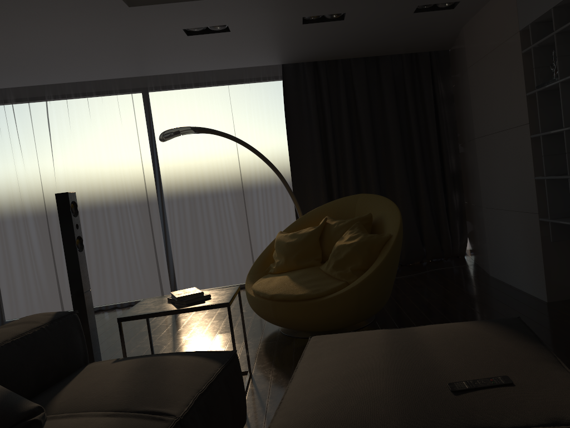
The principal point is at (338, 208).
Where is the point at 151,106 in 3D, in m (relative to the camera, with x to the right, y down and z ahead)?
(-2.16, -1.17, 5.62)

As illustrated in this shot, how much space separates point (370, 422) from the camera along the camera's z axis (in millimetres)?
1492

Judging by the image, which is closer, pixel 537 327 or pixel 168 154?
pixel 537 327

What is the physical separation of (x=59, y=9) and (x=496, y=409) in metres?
3.51

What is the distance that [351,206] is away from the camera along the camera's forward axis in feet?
14.4

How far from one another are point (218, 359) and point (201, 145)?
393 cm

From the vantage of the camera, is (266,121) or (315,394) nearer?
(315,394)

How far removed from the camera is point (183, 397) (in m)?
1.87

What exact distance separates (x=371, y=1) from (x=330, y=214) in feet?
6.01

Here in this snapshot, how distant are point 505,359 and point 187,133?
3.34m

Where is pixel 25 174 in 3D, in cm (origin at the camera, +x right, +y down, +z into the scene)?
(-351, -39, 549)

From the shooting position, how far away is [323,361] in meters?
2.02

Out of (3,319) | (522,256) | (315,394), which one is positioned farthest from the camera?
(3,319)

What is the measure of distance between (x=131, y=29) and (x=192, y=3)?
0.68 meters

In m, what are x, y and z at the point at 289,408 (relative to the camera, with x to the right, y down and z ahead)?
(-0.17, 0.68, 1.67)

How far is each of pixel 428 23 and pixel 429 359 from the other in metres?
3.64

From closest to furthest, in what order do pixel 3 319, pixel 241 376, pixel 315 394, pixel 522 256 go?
pixel 315 394 → pixel 241 376 → pixel 522 256 → pixel 3 319

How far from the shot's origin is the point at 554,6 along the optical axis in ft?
10.5

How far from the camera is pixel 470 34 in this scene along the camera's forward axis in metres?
4.67

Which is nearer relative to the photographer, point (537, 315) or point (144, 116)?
point (537, 315)

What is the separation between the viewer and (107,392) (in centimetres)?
190

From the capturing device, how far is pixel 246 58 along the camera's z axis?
5018 millimetres

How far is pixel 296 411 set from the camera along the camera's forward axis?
1632mm
